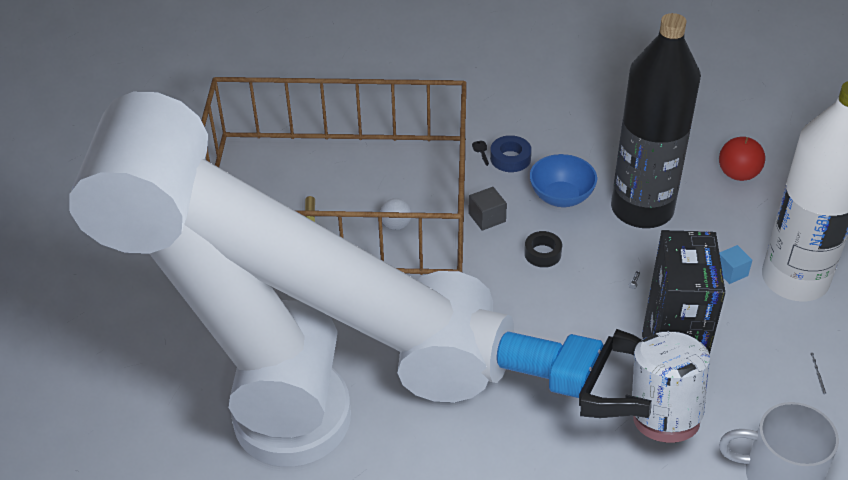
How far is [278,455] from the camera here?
131.9cm

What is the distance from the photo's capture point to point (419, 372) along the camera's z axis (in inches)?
52.72

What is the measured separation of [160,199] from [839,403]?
0.837 meters

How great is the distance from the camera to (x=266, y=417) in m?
1.288

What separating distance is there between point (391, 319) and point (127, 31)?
0.907m

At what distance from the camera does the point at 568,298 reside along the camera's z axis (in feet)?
4.957

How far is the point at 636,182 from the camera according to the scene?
154.5cm

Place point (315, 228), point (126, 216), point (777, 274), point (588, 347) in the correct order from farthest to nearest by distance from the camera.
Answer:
point (777, 274)
point (588, 347)
point (315, 228)
point (126, 216)

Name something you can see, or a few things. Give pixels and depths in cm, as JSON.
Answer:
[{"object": "cube", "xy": [487, 208], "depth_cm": 157.5}, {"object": "bottle", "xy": [656, 128], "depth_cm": 147.1}]

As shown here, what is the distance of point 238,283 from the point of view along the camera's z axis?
118.1cm

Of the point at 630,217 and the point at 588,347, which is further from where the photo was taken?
the point at 630,217

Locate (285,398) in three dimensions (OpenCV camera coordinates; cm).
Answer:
(-14.9, 17.1, 126.0)

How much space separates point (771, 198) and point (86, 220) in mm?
972

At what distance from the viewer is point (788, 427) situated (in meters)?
1.320

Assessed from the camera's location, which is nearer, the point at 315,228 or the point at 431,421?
the point at 315,228

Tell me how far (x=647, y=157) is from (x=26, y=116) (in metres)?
0.940

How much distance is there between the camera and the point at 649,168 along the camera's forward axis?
1.520 metres

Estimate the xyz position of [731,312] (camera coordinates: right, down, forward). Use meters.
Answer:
(0.392, 0.093, 1.490)
